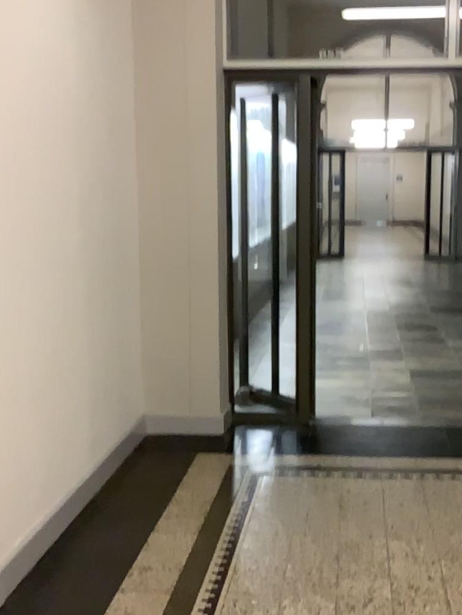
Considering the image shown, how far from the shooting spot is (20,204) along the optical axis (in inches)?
147

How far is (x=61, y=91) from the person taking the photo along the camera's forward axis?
4326 millimetres

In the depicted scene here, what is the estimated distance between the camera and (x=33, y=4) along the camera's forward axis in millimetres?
3939

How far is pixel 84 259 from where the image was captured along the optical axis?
4.68 metres

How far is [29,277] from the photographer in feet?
12.5

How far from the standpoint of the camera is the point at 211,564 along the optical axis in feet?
12.1

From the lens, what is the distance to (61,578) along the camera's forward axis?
364 cm

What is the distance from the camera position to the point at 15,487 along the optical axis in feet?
12.1
